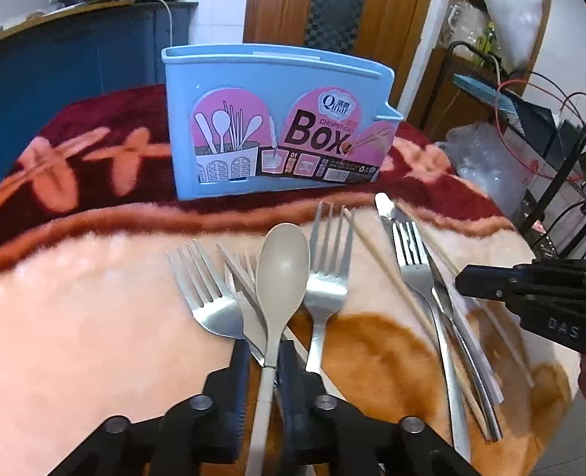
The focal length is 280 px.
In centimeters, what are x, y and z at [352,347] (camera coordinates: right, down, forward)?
(3.2, 5.7, 13.8)

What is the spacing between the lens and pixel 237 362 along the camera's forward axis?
96 millimetres

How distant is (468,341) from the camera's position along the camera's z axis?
148mm

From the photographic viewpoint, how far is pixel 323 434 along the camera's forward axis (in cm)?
6.6

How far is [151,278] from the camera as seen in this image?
0.142 metres

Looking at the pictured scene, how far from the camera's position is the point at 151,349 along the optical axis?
0.380ft

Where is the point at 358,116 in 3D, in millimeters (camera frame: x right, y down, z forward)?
(51, -93, 194)

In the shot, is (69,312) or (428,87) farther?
(428,87)

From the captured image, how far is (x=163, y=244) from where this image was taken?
0.159 m

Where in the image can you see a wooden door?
(285, 2)

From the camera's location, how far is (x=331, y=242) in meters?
0.178

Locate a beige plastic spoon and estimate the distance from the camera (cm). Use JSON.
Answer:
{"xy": [282, 274], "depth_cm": 14.7}

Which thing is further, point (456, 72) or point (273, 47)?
point (456, 72)

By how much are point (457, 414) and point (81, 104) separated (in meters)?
0.563

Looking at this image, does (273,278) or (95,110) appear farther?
(95,110)

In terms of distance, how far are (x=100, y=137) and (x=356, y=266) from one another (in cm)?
28.9

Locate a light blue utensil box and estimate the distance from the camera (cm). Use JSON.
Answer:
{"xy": [272, 119], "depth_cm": 17.2}

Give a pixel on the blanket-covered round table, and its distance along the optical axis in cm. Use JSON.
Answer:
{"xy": [60, 328], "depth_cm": 10.7}

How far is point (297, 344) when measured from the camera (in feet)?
0.424

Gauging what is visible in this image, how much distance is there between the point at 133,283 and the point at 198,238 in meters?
0.049

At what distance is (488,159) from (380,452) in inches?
21.87
